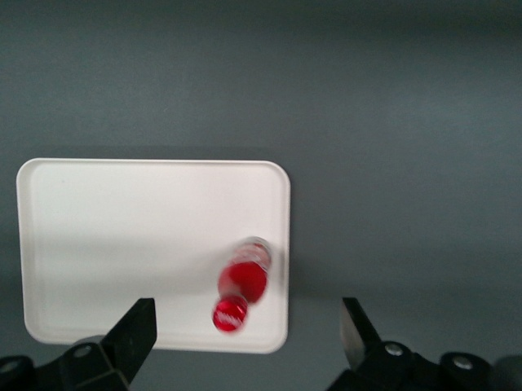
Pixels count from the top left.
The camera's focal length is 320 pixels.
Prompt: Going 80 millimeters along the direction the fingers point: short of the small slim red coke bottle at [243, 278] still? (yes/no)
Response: Yes

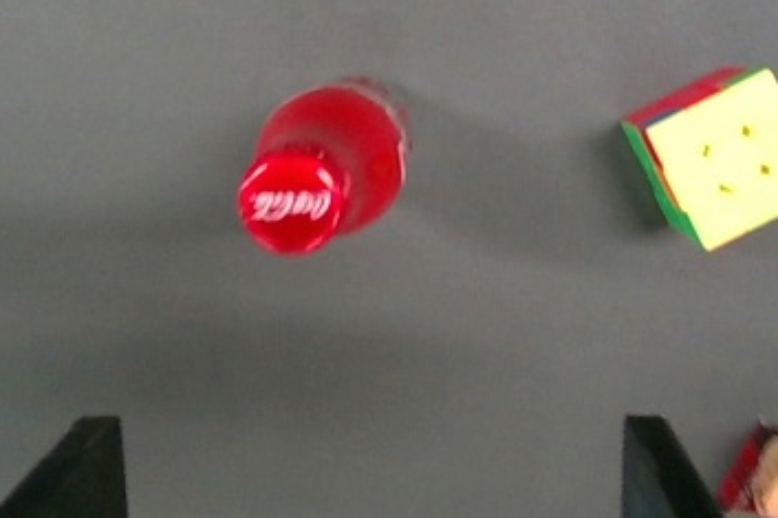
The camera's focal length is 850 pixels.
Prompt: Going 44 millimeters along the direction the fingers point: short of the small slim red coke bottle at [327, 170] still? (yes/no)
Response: Yes

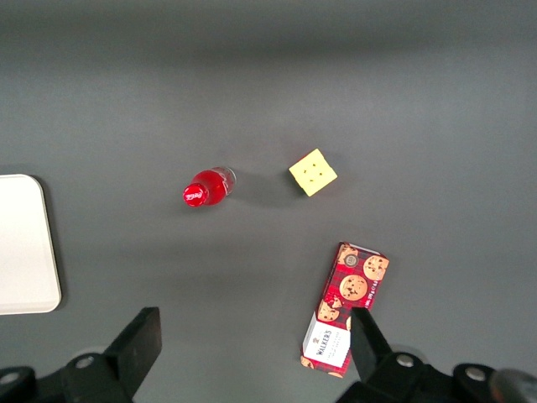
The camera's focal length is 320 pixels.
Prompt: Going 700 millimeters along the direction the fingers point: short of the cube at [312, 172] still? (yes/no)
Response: No

